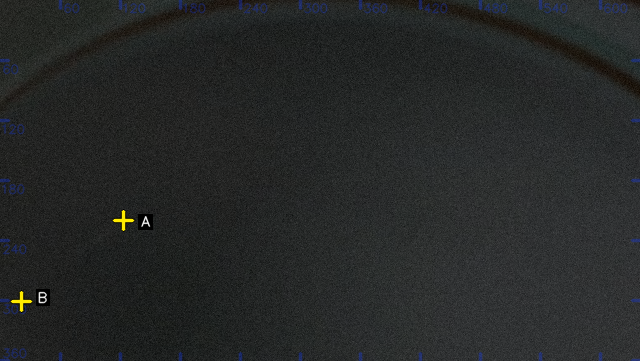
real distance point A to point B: 2.0 cm
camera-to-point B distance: 16.5 cm
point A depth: 16.0 cm
